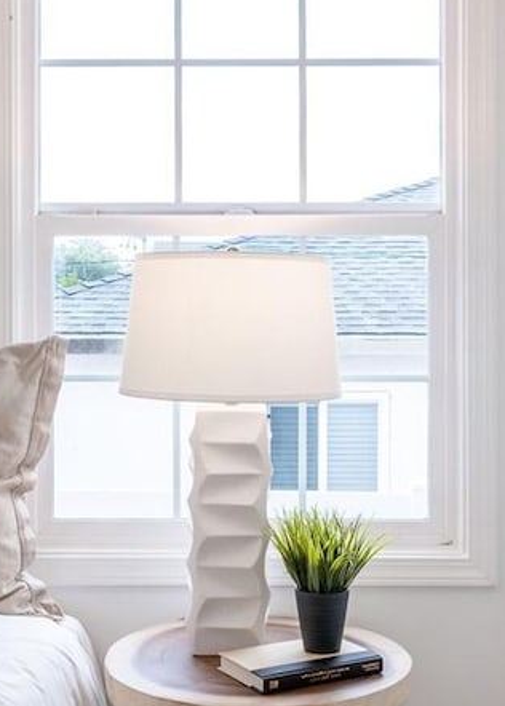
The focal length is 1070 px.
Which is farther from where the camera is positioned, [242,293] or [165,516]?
[165,516]

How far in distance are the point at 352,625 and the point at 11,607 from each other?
29.0 inches

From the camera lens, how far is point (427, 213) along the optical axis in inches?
94.5

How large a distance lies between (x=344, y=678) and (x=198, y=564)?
329 mm

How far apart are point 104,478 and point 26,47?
38.6 inches

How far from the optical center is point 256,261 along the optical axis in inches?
74.0

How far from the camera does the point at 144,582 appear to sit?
237 cm

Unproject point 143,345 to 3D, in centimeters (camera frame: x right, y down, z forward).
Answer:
(-19, -1, 192)

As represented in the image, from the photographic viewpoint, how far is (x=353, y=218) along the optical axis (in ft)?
7.88

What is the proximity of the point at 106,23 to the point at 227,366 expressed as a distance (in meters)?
1.02

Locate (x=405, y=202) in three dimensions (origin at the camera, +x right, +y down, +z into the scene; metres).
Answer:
(0.35, -0.34, 2.42)

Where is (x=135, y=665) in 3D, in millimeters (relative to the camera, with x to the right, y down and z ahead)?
(-209, 558, 1927)

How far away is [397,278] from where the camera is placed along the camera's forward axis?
95.0 inches

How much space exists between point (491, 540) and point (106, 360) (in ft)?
3.10

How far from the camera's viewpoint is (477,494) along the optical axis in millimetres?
2332

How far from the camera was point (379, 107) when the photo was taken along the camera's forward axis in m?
2.42

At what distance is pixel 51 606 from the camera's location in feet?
7.16

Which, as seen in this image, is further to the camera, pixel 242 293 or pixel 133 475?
pixel 133 475

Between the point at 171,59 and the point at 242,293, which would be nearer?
the point at 242,293

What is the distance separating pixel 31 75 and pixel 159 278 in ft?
2.51

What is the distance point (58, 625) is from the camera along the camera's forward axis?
2.13 meters
